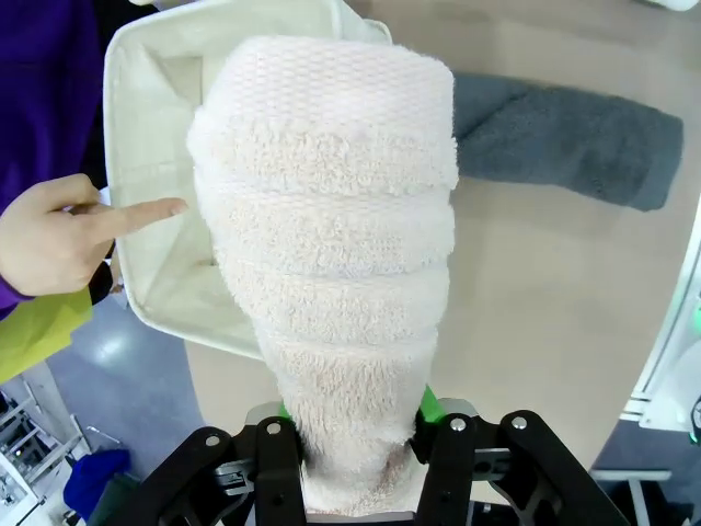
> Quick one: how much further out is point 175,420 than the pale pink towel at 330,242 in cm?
201.2cm
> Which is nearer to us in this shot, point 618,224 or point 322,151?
Point 322,151
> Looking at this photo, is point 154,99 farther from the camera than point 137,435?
No
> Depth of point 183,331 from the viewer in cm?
34.1cm
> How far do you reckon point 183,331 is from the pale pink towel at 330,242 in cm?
30.5cm
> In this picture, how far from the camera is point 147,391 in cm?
209.3cm
